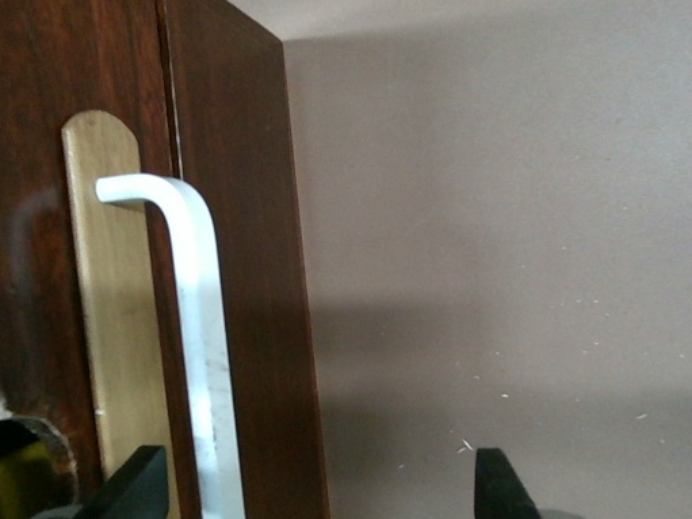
- the handle seen at (203, 354) z-depth: 0.151 m
- the surface at (454, 19) z distance from camera: 0.272 m
- the surface at (671, 86) z-depth: 0.241 m
- the surface at (431, 122) depth: 0.280 m
- estimated depth of the surface at (463, 6): 0.270 m
- the surface at (469, 184) depth (from camera): 0.275 m
- the surface at (669, 7) camera range: 0.239 m
